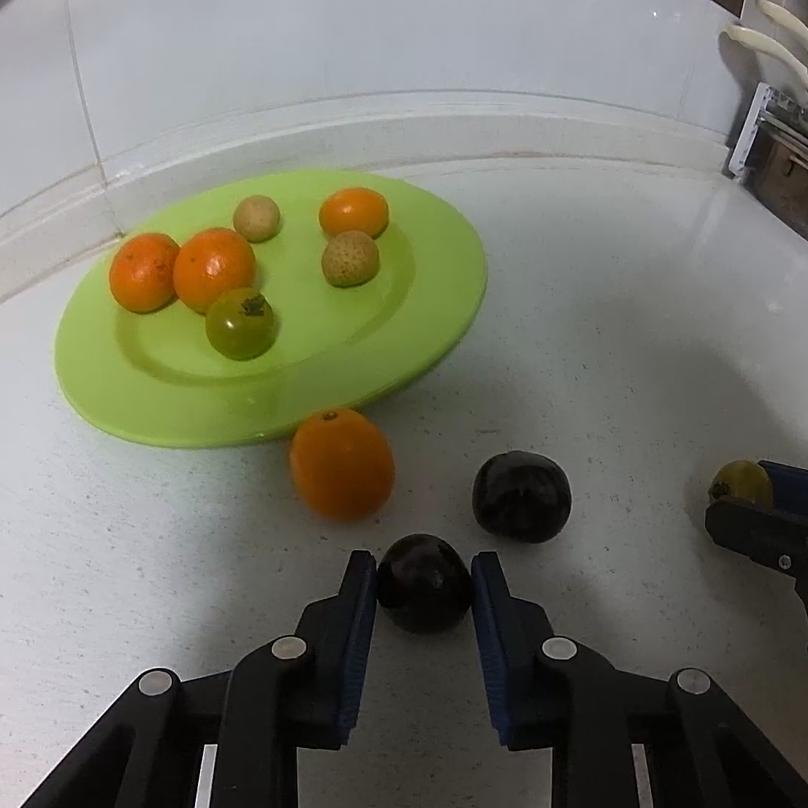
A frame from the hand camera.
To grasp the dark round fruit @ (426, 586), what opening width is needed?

24 mm

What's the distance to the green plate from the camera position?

156 mm

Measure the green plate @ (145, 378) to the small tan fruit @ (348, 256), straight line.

102 mm

